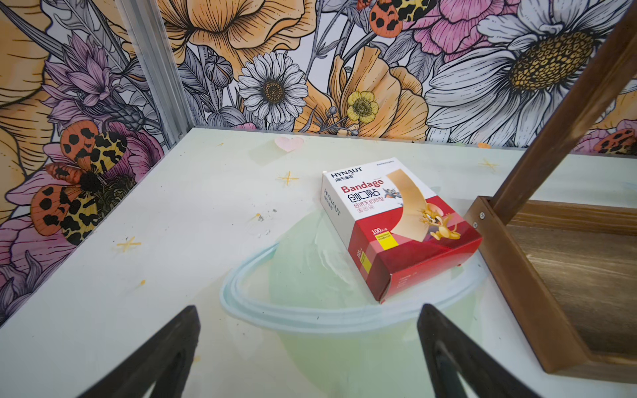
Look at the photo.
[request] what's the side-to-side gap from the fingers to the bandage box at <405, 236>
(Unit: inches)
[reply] right by 3.3
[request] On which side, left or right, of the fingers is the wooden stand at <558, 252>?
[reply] right
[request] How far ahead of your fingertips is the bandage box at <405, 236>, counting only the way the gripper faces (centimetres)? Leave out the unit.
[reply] 9.9
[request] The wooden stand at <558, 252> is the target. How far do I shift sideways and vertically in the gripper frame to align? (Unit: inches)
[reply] right by 10.5, down by 3.0
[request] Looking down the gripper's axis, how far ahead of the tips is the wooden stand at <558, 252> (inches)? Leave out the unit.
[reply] 5.0
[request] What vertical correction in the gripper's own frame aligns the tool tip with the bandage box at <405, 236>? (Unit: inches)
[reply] down by 1.4
